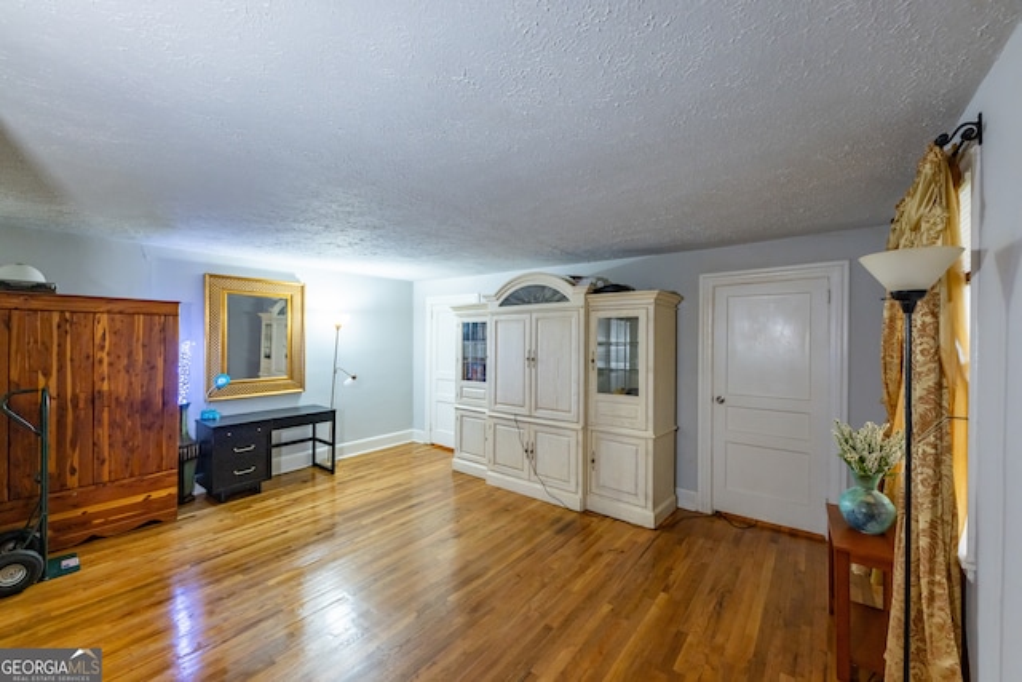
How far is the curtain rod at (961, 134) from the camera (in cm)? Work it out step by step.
Edge pixels: (933, 146), (983, 118)
True size ≈ 17.7 cm
Size in pixels = √((983 − 933)² + (146 − 118)²) = 57 px
Focal length ≈ 430 px
Depth = focal length × true size / size in pixels = 430 × 17.7 / 57 = 133.5 cm
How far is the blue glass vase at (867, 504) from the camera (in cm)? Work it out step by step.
Edge pixels: (867, 475), (867, 534)
True size ≈ 26.9 cm
Size in pixels = 534 − 475 = 59 px
Depth = focal length × true size / size in pixels = 430 × 26.9 / 59 = 196.1 cm
